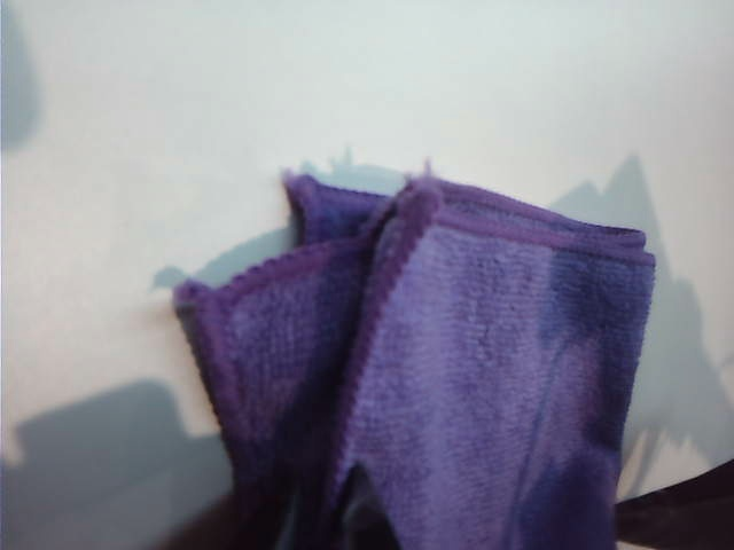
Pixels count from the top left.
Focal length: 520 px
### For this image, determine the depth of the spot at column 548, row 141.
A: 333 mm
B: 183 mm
B

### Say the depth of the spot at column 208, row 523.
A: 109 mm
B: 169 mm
A

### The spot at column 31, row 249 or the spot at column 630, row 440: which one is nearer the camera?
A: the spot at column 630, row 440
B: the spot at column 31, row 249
B

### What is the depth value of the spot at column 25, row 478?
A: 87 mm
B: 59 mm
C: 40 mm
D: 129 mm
A

